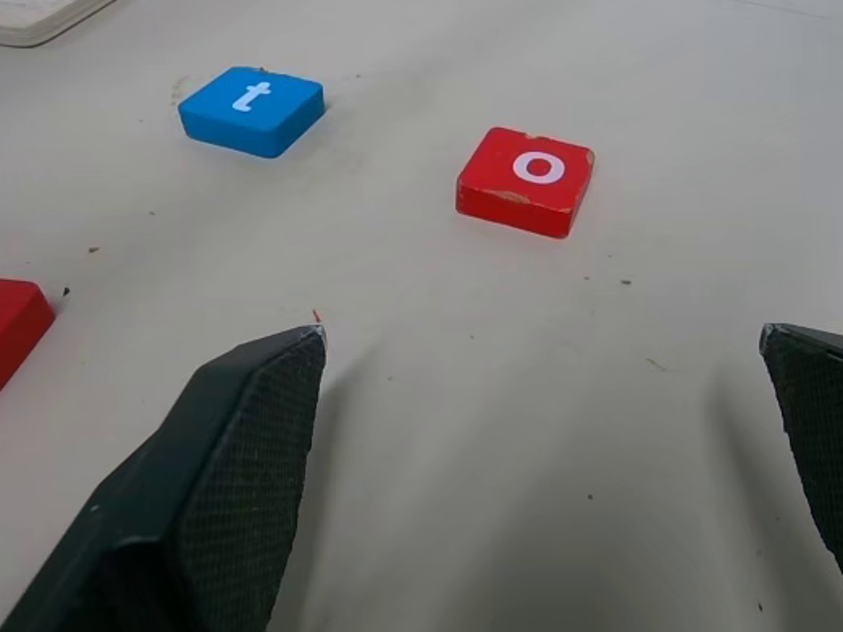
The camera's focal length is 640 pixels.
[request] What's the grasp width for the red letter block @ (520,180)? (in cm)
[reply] 3.0
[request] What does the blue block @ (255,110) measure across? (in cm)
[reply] 3.5
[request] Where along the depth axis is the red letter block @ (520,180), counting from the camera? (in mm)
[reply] 158
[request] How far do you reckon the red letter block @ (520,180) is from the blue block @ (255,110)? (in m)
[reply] 0.079
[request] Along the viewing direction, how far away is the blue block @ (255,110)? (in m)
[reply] 0.178
